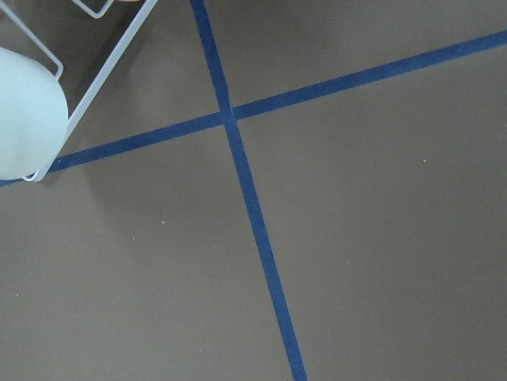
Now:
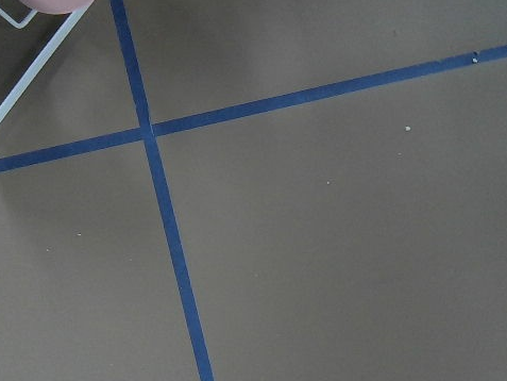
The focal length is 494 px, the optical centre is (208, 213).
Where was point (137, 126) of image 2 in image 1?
[217, 110]
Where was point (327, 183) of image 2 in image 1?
[423, 161]
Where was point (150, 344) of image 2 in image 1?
[236, 331]
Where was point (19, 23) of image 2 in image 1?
[97, 13]
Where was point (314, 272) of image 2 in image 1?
[409, 258]
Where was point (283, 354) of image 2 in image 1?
[376, 344]
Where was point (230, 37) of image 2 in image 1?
[312, 10]
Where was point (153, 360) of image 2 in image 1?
[240, 348]
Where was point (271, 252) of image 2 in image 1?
[362, 237]
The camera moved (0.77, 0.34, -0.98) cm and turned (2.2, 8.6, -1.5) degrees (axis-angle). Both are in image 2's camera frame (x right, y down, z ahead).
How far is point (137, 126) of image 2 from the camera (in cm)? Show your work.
Same point in image 1: (217, 110)
Lens distortion: small
Corrected for the turn = (217, 110) rotated by (-2.2, -8.6, 1.5) degrees = (145, 128)
Shift in x = 145 − 137 = 8 px, too small to triangulate
Estimated depth ≈ 37.2 cm
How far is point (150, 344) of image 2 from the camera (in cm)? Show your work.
Same point in image 1: (236, 331)
Lens distortion: small
Corrected for the turn = (236, 331) rotated by (-2.2, -8.6, 1.5) degrees = (158, 351)
Shift in x = 158 − 150 = 8 px, too small to triangulate
Estimated depth ≈ 37.0 cm
